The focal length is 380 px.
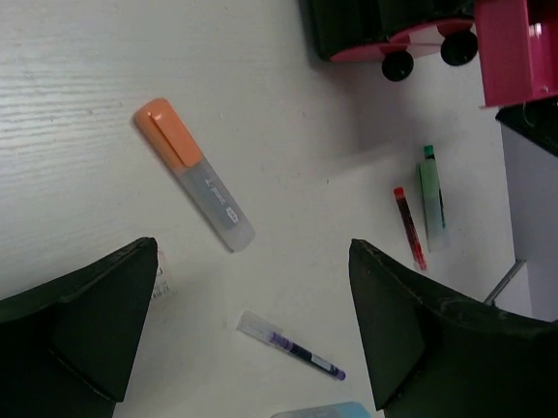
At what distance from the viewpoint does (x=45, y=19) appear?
0.20m

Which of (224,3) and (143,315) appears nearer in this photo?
(143,315)

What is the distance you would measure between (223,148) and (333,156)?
0.13 metres

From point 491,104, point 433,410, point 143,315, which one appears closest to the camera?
point 433,410

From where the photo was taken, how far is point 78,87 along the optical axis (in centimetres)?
20.8

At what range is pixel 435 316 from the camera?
0.247ft

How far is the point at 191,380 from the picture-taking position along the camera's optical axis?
0.26 meters

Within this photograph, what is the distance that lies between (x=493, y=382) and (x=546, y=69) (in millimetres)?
254

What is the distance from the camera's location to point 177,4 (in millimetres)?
251

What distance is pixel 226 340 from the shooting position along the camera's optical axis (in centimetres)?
27.7

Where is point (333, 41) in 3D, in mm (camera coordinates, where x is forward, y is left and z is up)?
(314, -45, 139)

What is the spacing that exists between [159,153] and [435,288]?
19.4 cm

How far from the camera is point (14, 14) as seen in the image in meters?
0.19

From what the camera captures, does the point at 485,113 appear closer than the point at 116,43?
No

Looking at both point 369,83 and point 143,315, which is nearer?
point 143,315

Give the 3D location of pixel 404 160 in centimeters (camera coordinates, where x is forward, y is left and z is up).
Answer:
(45.6, -14.9, 5.8)

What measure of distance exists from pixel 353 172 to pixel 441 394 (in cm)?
32.3

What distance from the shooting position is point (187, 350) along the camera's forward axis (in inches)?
10.04

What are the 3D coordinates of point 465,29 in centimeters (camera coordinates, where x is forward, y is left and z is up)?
(32.4, -15.9, 15.3)

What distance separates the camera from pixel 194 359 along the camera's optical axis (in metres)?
0.26

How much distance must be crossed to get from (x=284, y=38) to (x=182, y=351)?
260 mm

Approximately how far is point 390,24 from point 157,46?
0.551 feet

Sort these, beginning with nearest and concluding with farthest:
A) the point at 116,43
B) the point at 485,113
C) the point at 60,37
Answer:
the point at 60,37 < the point at 116,43 < the point at 485,113
